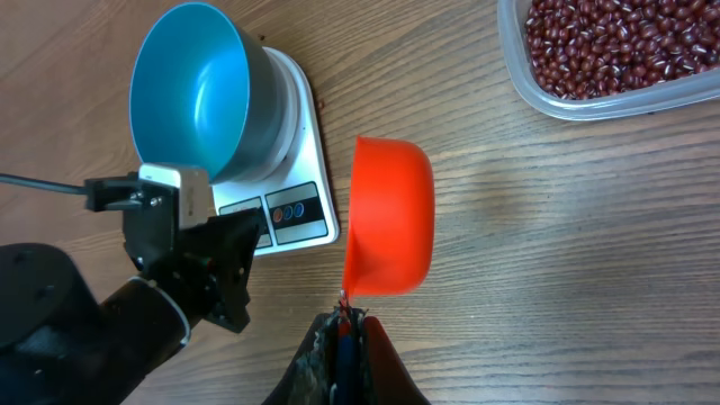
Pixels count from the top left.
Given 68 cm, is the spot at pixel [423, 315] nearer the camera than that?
Yes.

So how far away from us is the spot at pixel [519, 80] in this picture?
Approx. 22.0 cm.

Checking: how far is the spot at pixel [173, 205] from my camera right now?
Approx. 23.1 cm.

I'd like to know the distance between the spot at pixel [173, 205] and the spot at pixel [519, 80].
Approx. 22.8 cm.

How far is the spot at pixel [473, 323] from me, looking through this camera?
Approx. 30.6 cm.

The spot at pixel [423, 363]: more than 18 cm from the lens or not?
Yes.

